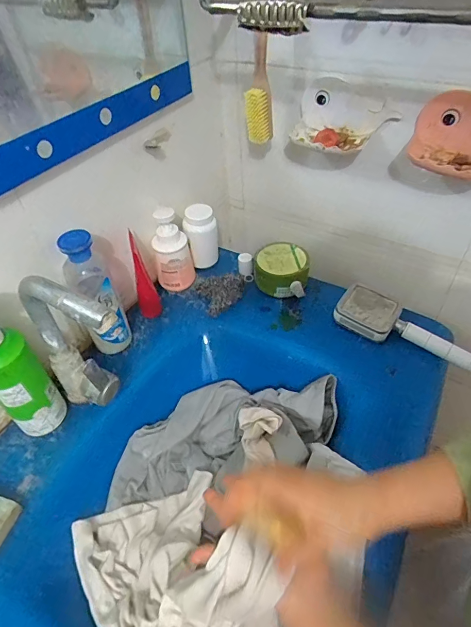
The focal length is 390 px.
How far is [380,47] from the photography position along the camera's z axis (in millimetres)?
518

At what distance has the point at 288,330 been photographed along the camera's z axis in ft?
2.237

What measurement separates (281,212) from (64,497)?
61.6 cm

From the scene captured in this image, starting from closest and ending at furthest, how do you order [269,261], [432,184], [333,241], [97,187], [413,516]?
[413,516] < [97,187] < [432,184] < [269,261] < [333,241]

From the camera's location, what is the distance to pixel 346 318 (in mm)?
640

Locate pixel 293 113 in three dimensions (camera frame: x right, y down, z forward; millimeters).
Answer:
(100, -343, 646)

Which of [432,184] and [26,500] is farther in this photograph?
[432,184]

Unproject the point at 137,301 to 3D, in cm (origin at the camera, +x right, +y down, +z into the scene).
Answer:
(-17.3, -2.3, 68.7)

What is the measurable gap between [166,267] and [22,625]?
1.622 feet

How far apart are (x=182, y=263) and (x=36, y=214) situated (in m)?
0.272

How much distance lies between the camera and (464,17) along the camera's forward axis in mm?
358

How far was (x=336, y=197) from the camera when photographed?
712 mm

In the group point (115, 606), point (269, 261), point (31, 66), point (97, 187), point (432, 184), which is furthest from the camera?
point (31, 66)

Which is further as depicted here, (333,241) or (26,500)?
(333,241)

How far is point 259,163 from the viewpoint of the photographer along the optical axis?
761 millimetres

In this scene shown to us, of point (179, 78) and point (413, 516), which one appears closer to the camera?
point (413, 516)

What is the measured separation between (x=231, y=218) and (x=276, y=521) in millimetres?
645

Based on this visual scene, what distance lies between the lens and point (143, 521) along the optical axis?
0.559 m

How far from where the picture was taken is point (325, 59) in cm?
58.3

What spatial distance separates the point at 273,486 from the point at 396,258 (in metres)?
0.537

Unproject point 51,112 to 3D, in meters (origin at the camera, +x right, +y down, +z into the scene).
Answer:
(-0.446, -0.489, 0.914)

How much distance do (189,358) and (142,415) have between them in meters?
0.119

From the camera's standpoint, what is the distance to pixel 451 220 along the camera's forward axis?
24.82 inches
